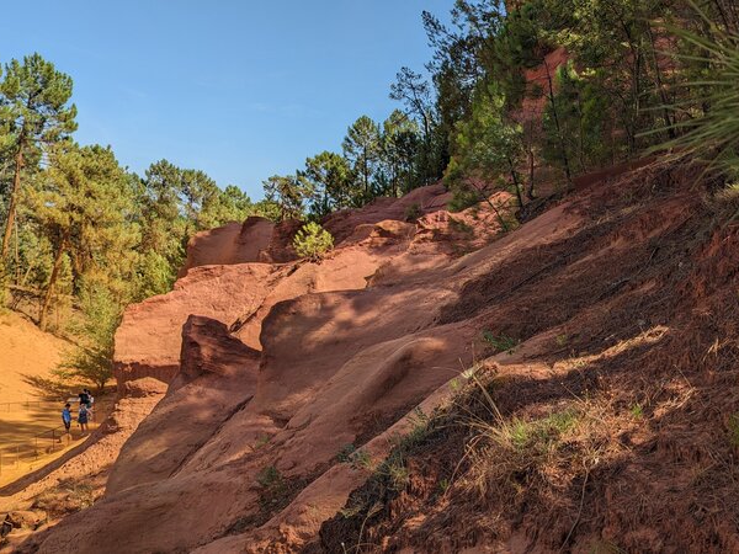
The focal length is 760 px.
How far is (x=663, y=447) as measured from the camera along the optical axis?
468 cm

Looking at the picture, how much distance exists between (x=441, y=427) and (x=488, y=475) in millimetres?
1138

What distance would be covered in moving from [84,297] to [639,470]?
45143 mm

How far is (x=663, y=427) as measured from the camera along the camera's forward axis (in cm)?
484

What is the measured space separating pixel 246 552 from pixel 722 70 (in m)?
5.73

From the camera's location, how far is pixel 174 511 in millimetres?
10142

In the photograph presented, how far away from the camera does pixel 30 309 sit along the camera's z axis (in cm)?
5557

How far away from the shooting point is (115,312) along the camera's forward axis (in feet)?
130

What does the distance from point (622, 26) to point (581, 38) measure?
39.1 inches

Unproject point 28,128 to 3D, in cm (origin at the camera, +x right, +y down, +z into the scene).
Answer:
(-2381, -1038, 5316)

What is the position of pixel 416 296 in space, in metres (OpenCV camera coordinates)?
(0.91, 0.37, 14.56)

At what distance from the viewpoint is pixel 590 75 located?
19.7m

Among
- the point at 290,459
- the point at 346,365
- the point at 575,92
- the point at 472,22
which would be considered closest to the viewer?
the point at 290,459

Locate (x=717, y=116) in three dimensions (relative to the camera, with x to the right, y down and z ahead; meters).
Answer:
(1.28, -0.59, 2.78)

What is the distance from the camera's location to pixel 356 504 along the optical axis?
241 inches

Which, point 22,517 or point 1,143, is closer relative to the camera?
point 22,517

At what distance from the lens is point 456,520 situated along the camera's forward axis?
5149mm

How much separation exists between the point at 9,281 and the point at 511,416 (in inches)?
2078

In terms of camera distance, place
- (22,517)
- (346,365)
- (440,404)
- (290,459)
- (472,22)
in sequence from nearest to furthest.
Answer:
1. (440,404)
2. (290,459)
3. (346,365)
4. (22,517)
5. (472,22)

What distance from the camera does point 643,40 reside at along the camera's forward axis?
56.0 feet

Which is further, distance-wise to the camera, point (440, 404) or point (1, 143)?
point (1, 143)

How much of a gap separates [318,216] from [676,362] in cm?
3373
